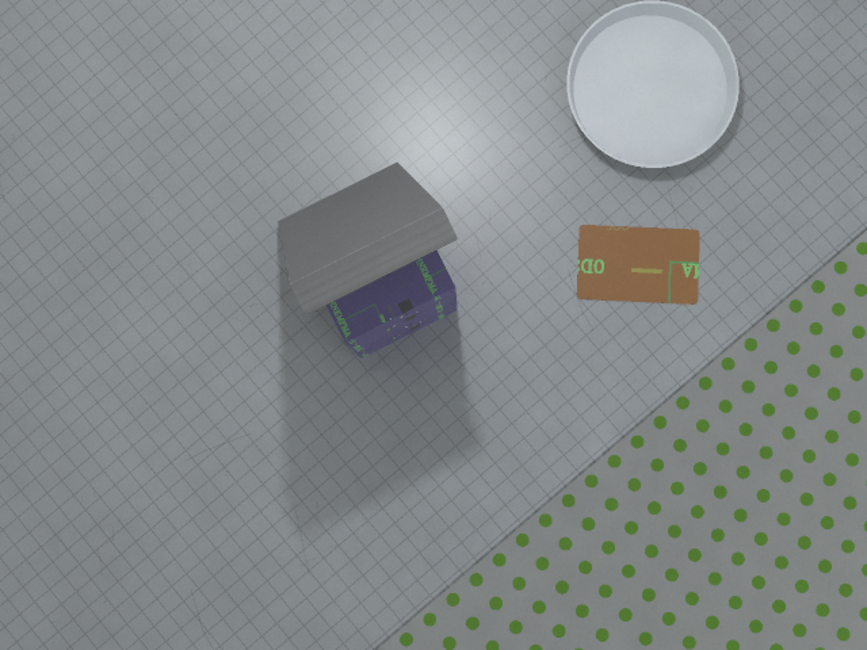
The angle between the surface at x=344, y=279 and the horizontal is 23 deg.
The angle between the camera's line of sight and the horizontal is 84 deg.
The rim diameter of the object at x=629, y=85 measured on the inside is 11.8 cm.
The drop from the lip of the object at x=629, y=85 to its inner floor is 1.4 cm.
